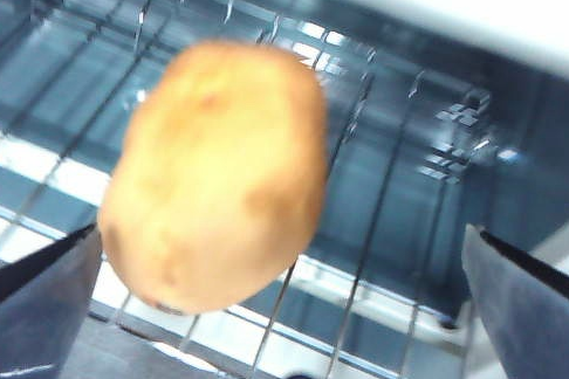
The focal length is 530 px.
Q1. I'd like to know the width of the orange-brown potato. Use mm. Roughly is fine. Return JSON.
A1. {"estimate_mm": 59}

Q2. Say the depth of the orange-brown potato. Use mm. Roughly is fine. Return JSON.
A2. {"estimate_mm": 128}

